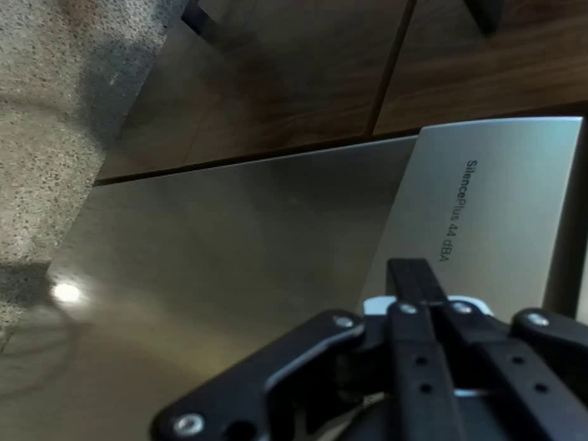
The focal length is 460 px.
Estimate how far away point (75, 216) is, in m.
0.801
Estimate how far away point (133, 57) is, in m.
0.860
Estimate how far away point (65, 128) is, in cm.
78.5
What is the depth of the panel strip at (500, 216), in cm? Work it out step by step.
True size ≈ 8.9 cm
Edges: (391, 210), (562, 220)
Size in pixels = √((562 - 391)² + (220 - 210)²) = 171 px
Depth = focal length × true size / size in pixels = 460 × 8.9 / 171 = 23.9 cm
